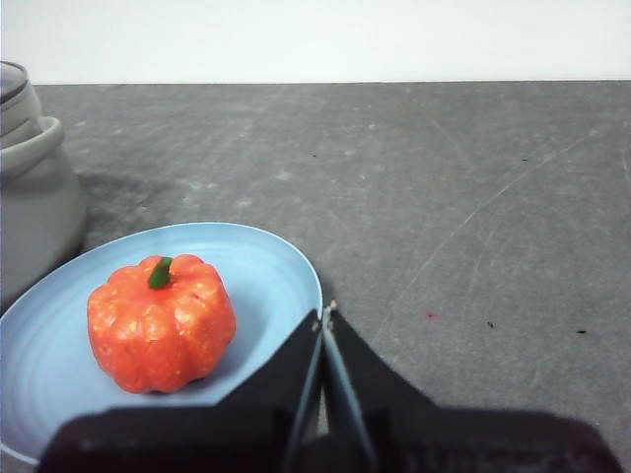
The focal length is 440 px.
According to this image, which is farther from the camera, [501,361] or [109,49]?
[109,49]

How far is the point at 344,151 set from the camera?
1.703 ft

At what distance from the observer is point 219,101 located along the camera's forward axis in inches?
27.77

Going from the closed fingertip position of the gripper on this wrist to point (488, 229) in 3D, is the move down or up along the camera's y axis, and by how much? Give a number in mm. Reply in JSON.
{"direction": "up", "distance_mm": 31}

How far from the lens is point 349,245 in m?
0.364

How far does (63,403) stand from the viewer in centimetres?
25.3

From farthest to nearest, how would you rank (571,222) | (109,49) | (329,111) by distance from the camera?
(109,49)
(329,111)
(571,222)

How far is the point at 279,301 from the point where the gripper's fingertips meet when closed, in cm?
18.1

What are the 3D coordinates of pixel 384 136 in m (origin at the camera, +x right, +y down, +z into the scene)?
(0.075, -0.122, 0.547)

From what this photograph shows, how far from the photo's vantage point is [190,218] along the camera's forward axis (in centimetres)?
41.6

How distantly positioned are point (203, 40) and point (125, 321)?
25.84 inches

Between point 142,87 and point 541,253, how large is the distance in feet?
2.403

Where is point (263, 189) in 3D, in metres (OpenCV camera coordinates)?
(-0.061, -0.047, 0.453)

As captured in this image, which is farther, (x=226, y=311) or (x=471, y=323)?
(x=471, y=323)

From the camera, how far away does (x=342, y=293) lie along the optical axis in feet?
1.046

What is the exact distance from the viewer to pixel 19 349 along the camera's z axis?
27.6 centimetres

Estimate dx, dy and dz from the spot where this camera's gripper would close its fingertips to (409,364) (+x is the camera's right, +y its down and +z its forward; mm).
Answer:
(51, 51, 130)

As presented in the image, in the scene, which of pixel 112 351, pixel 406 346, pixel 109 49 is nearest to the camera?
pixel 112 351

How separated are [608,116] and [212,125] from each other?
1.664 feet

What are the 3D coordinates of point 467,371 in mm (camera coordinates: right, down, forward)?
(83, 78, 257)

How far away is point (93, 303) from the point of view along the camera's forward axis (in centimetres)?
24.2

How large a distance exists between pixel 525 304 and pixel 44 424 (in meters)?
0.296

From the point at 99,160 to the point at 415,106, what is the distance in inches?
16.50

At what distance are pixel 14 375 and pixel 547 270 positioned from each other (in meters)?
0.354

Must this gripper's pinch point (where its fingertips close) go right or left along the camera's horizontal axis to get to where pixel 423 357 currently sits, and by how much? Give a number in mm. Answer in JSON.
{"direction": "right", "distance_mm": 60}

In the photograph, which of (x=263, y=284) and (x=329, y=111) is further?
(x=329, y=111)

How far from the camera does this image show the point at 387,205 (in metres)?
0.413
